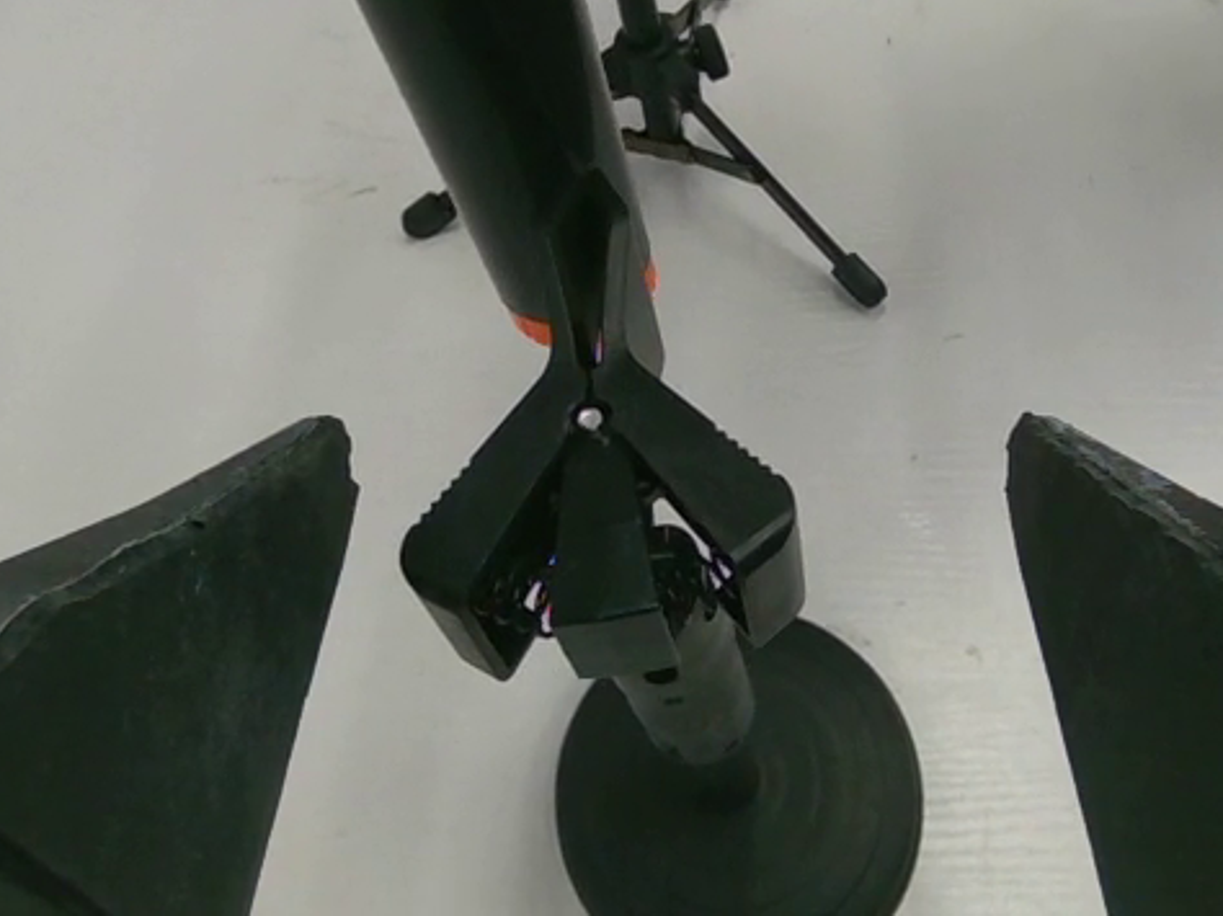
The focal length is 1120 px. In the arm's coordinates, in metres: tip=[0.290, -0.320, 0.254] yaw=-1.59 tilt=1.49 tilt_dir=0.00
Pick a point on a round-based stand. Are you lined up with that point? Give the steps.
Round-based stand: at (677, 852)
Going straight down, the gripper lands at: (687, 462)
Gap right in the picture ≈ -0.031 m
Gap up in the picture ≈ -0.016 m
Picture right, in the arm's axes = (cos(yaw), sin(yaw)) = (cos(-1.59), sin(-1.59)) = (-0.019, -1.000)
Picture up, in the arm's axes = (-sin(yaw), cos(yaw)) = (1.000, -0.019)
Move = gap right × picture right + gap up × picture up = -0.031 × (-0.019, -1.000) + (-0.016) × (1.000, -0.019) = (-0.015, 0.031) m
New position = tip + move = (0.290, -0.320) + (-0.015, 0.031) = (0.275, -0.289) m
Length of the move = √((-0.015)² + 0.031²) = 0.034 m
Lined up (within 0.02 m)? 0.034 ≥ 0.02, so no
